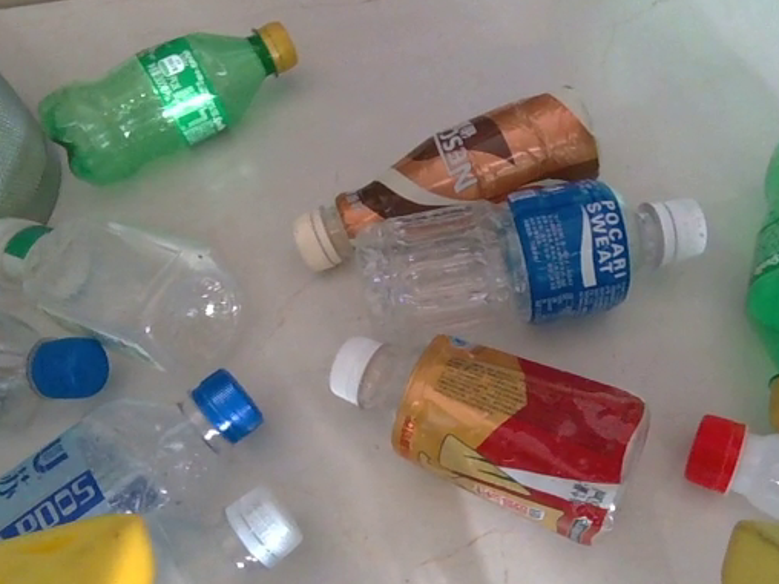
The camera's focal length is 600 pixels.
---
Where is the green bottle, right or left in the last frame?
left
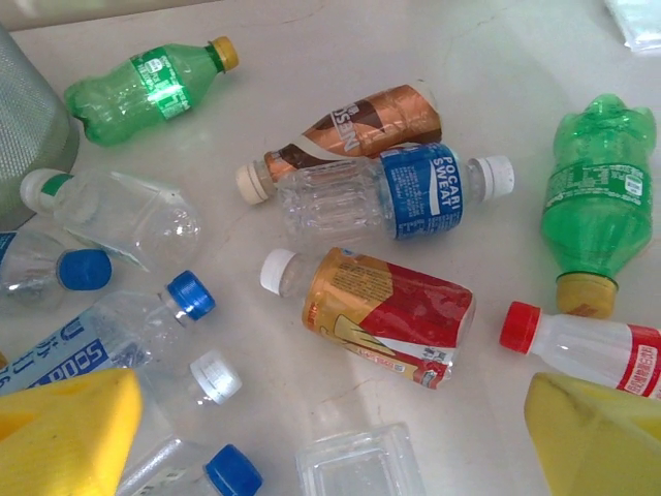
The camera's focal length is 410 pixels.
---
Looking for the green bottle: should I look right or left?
left
